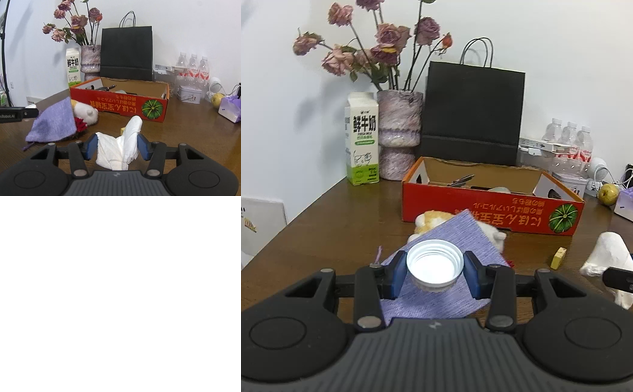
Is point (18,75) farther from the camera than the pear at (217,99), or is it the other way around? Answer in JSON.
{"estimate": "point (18,75)"}
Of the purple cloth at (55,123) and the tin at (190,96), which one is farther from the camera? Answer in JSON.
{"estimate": "tin"}
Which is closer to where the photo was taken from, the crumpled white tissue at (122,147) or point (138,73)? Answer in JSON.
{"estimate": "crumpled white tissue at (122,147)"}
